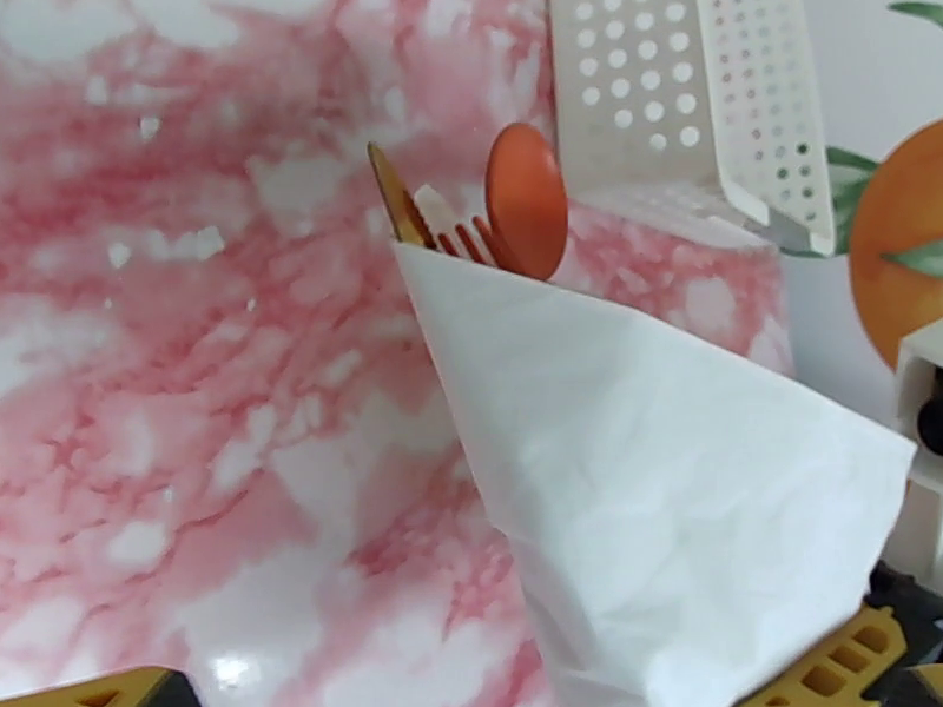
> Which way, left or right, is the correct direction to pan the camera to centre the white paper napkin at (692, 511)?
right
> Cropping away the half of the image with the part of the white paper napkin at (692, 511), which half would be kept, left or right?
left
